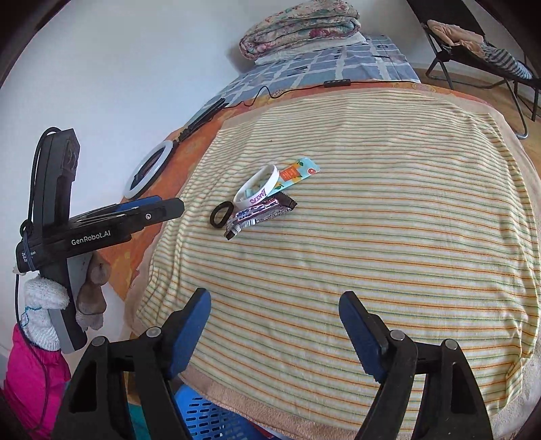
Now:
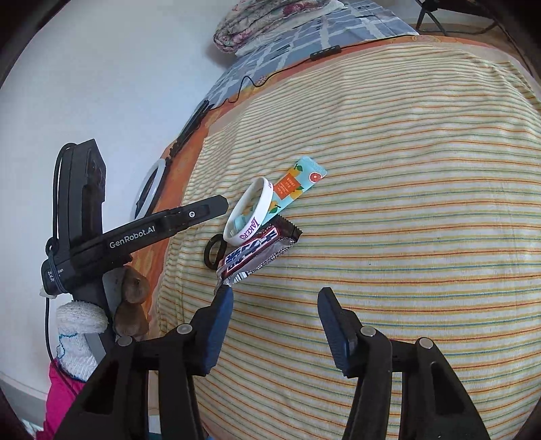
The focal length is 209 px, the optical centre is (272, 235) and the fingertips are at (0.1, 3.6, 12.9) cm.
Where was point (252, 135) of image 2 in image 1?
[265, 135]
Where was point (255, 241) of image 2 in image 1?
[261, 206]
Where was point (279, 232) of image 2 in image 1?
[280, 202]
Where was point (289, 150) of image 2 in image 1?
[294, 151]
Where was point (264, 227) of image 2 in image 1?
[268, 198]
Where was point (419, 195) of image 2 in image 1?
[382, 191]
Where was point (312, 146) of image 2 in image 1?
[312, 151]
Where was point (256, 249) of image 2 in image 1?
[261, 210]
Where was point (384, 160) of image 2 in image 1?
[362, 168]
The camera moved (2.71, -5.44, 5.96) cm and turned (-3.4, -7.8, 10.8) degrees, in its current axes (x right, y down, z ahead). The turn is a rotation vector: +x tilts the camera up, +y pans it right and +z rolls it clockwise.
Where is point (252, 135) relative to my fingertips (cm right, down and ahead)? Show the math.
Same point in image 1: (265, 135)
Lens distortion: small
With the camera's turn undone = (265, 135) rotated by (3.4, 7.8, -10.8) degrees = (273, 120)
Shift in x = 273 - 252 = 21 px
Pixels from centre = 273 - 272 = 1 px
Depth = (focal length * move right - pixels from centre * move ahead) / shift = (209 * 2.71 - 1 * 5.96) / 21 = (566.39 - 5.96) / 21 = 560.43 / 21 = 26.7 cm
Right of the camera ~ -2.7 cm
Down from the camera ~ -14.0 cm
Offset = (right, down, depth) - fingertips = (-2.7, -14.0, 26.7) - (0.1, 3.6, 12.9) = (-2.8, -17.6, 13.8) cm
Is that point where the fingertips would close? no
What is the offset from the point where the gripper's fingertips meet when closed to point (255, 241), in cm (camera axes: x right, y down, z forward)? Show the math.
Same point in image 1: (261, 206)
Lens distortion: small
With the camera's turn undone = (261, 206) rotated by (3.4, 7.8, -10.8) degrees = (283, 193)
Shift in y = 193 - 241 = -48 px
Pixels from centre = 193 - 235 = -42 px
Depth = (focal length * move down - pixels from centre * move ahead) / shift = (209 * (-5.44) - (-42) * 5.96) / (-48) = (-1136.96 - (-250.32)) / (-48) = -886.64 / (-48) = 18.5 cm
Right of the camera = (x - centre x) * depth / focal length = (255 - 272) * 18.5 / 209 = -1.5 cm
Down from the camera = (y - centre y) * depth / focal length = (241 - 235) * 18.5 / 209 = 0.5 cm
Offset = (right, down, depth) - fingertips = (-1.5, 0.5, 18.5) - (0.1, 3.6, 12.9) = (-1.6, -3.1, 5.6) cm
Is that point where the fingertips would close? no
